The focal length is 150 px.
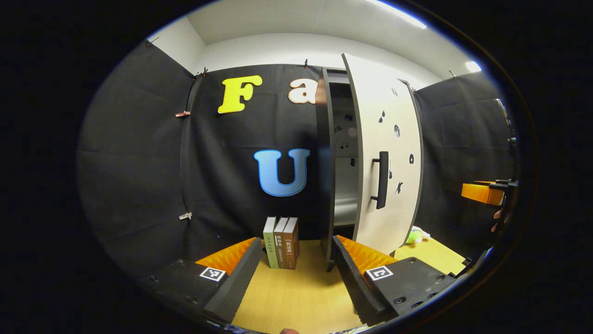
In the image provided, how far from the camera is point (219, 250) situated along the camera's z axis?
2.640 ft

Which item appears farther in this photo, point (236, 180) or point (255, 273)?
point (236, 180)

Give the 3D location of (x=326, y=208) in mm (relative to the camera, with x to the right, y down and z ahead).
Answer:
(113, 163, 523)

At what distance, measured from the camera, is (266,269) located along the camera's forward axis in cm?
55.0

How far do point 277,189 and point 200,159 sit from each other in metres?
0.51

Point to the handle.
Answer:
(382, 180)

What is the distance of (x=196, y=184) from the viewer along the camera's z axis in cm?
73.7

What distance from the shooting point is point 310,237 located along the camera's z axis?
0.88 meters

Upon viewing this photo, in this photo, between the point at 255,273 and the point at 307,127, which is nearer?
the point at 255,273

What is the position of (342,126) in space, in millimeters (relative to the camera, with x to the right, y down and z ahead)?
(256, -267, 763)

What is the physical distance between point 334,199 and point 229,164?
63.0cm

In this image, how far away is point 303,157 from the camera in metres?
0.86

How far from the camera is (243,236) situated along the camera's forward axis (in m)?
0.86

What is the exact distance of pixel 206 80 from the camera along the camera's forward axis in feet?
2.33

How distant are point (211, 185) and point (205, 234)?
0.40 metres

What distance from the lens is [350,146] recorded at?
765 millimetres

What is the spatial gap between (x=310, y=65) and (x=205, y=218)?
4.539 ft
